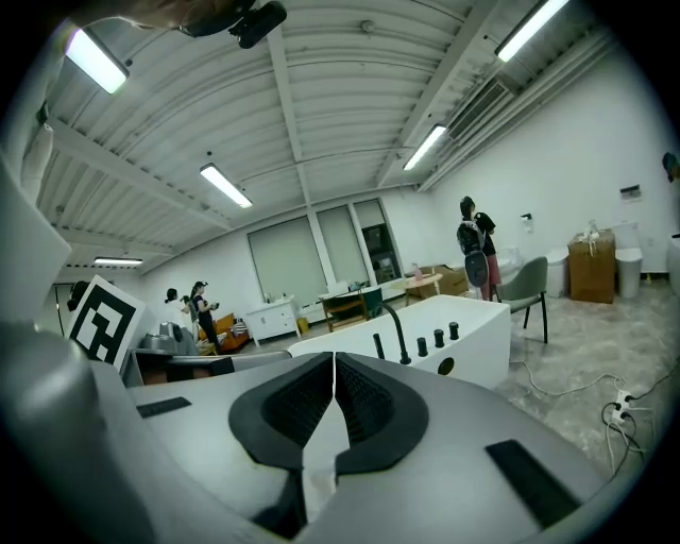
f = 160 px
[request] Tell me the distance between the camera and pixel <258, 316>.
Options: 4.32 meters | 2.95 meters | 6.34 meters | 9.29 meters
[reply] 2.95 meters
[request] Pixel <230, 295>: more than 6 meters from the lens or not?
Options: No | Yes
[reply] No
[request] Find the distance between pixel <334, 339> and the camera.
Options: 2.78 meters | 6.05 meters | 1.27 meters | 0.59 meters
[reply] 1.27 meters
[request] So how far away from us is pixel <287, 208> in this picture?
Options: 0.72 meters | 3.30 meters | 1.98 meters | 1.19 meters
[reply] 3.30 meters
[request] Find the distance between pixel <384, 290> and the camera.
Options: 1.80 meters | 2.57 meters | 3.66 meters | 5.23 meters
[reply] 3.66 meters
